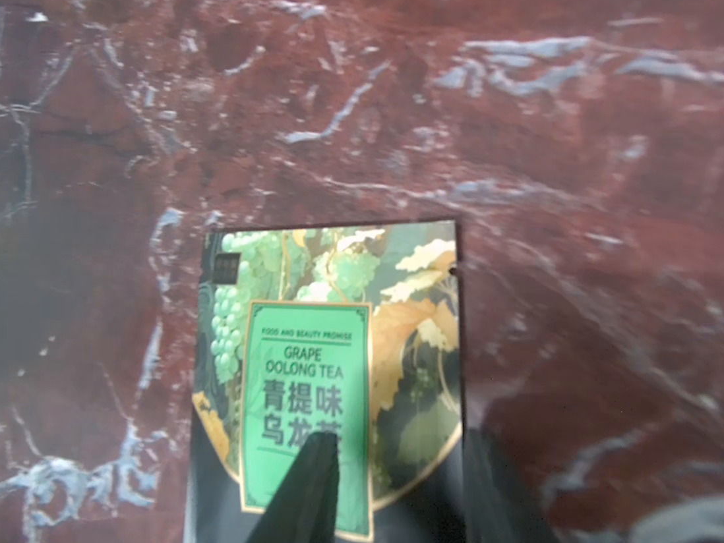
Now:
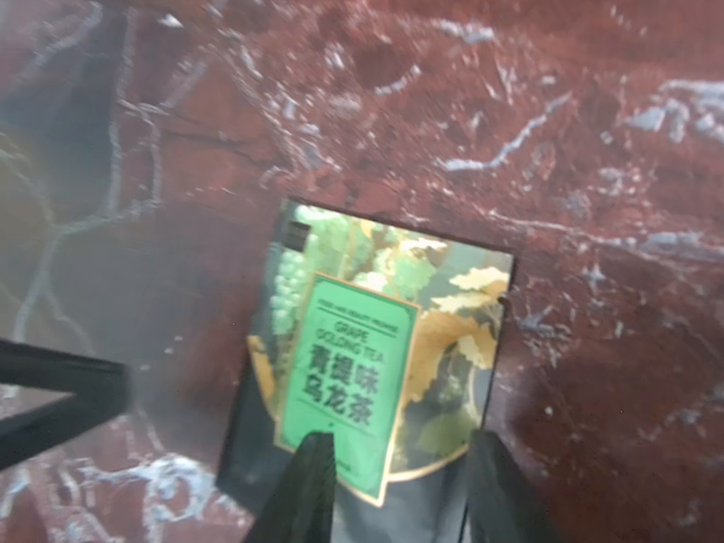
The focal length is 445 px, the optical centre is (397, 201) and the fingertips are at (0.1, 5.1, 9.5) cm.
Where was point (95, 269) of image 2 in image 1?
out of view
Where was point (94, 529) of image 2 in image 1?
out of view
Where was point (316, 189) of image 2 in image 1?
[175, 173]
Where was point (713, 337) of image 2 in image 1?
[507, 273]
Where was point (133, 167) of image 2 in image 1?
[6, 170]
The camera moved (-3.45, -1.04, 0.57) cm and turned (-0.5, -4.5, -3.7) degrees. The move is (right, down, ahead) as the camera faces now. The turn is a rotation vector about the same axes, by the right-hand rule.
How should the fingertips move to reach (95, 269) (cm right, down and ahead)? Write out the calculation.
Same point in image 1: out of view, so can't triangulate
Depth by eye ≈ 20.1 cm
Right of the camera ≈ -13.7 cm
Down from the camera ≈ 2.9 cm
Offset = (right, down, depth) - fingertips = (-13.7, 2.9, 20.1) - (0.1, 5.1, 9.5) = (-13.8, -2.2, 10.6) cm
Between the fingers? no
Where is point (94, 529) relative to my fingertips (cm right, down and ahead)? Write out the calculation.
Same point in image 1: out of view, so can't triangulate
Depth by eye ≈ 17.8 cm
Right of the camera ≈ -12.2 cm
Down from the camera ≈ 12.3 cm
Offset = (right, down, depth) - fingertips = (-12.2, 12.3, 17.8) - (0.1, 5.1, 9.5) = (-12.3, 7.2, 8.3) cm
Between the fingers? no
